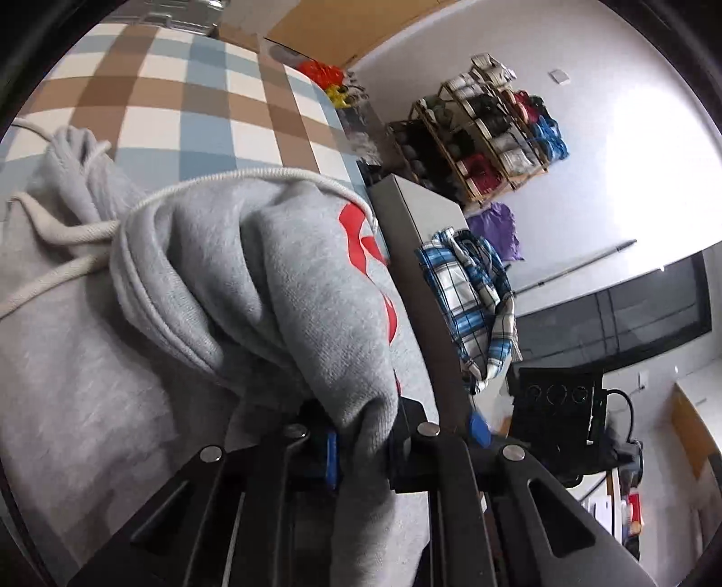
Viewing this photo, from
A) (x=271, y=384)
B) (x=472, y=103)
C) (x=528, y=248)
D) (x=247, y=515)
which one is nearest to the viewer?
(x=247, y=515)

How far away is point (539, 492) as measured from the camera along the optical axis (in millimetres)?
52

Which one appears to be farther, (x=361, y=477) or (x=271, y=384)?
(x=271, y=384)

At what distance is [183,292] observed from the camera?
91 millimetres

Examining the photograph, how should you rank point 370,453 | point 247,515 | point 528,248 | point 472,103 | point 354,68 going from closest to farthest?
point 247,515, point 370,453, point 472,103, point 528,248, point 354,68

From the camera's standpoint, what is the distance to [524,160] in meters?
0.975

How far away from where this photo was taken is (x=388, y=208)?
405 mm

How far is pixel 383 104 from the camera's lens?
5.075 ft

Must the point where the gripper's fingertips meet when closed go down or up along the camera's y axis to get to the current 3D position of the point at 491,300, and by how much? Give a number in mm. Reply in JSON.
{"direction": "up", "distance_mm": 48}

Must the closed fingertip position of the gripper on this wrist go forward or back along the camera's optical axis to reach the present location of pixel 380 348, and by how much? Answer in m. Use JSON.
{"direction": "back", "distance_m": 0.041}

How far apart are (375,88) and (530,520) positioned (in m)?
2.235

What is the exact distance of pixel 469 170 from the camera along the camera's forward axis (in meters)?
1.142

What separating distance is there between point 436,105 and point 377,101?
2.148ft

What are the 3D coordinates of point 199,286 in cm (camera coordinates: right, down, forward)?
(-6.0, -0.9, 9.2)

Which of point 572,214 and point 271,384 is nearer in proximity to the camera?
point 271,384

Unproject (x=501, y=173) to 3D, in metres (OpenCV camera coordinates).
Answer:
(0.647, -0.628, 1.062)

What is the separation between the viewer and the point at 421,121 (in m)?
1.226

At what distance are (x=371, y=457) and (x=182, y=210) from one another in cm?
11.8

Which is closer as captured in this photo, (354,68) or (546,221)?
(546,221)

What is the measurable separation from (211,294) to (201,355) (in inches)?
0.92

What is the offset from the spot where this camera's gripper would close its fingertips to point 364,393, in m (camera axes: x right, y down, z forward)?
(0.002, -0.009, -0.046)

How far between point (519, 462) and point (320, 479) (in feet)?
0.187

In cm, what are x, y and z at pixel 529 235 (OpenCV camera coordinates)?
(88.2, -39.1, 123.4)

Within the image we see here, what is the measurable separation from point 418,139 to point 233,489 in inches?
61.06

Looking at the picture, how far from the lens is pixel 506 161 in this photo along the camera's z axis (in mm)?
1010

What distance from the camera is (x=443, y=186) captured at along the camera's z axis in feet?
4.079

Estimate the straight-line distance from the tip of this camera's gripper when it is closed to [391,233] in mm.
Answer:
316
